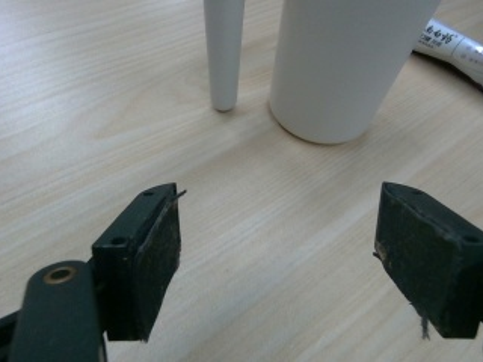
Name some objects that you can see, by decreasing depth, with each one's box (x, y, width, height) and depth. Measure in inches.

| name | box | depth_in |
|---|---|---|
| white tube | [204, 0, 41, 112] | 6.4 |
| white cup | [205, 0, 234, 143] | 6.3 |
| black plastic part | [89, 184, 92, 157] | 3.2 |
| black plastic part | [8, 261, 98, 101] | 2.5 |

